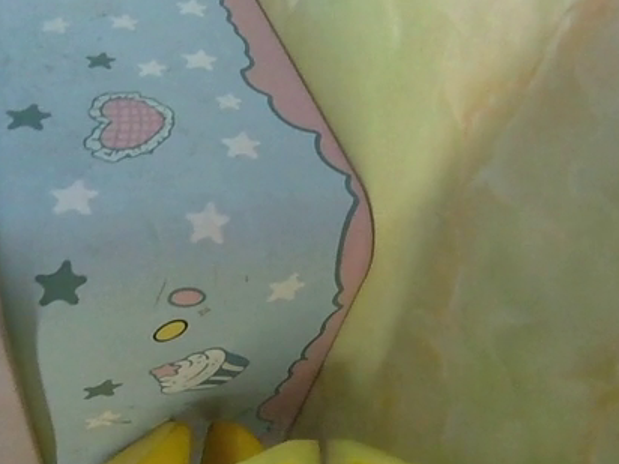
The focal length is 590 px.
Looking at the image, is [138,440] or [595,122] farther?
[138,440]

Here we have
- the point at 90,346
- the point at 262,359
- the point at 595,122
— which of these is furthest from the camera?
the point at 262,359

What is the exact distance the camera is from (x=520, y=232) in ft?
0.231

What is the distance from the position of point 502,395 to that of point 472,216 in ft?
0.079

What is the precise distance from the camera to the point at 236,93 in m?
0.106

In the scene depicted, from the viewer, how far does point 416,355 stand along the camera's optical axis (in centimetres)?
9.5

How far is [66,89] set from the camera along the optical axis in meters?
0.101

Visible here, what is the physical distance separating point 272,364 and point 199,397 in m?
0.016

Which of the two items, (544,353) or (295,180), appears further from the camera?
(295,180)

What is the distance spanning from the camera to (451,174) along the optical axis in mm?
81

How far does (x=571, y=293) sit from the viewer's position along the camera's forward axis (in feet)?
0.212

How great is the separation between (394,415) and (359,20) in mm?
69

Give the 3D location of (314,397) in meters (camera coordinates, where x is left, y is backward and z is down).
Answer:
(-0.001, -0.137, 0.039)

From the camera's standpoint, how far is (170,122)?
0.331ft

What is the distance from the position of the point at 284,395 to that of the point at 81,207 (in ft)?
0.225

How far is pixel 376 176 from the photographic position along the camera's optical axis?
0.100 m

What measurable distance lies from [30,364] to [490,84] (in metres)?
0.074

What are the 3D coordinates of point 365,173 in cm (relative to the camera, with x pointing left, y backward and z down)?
(-1.0, -10.3, -1.0)

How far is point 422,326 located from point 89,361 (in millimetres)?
52

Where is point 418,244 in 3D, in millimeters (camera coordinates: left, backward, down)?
(-17, -91, 2)

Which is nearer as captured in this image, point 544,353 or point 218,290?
point 544,353

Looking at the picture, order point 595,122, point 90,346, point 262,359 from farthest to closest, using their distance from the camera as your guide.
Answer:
point 262,359, point 90,346, point 595,122

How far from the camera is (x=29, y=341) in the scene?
0.080 meters
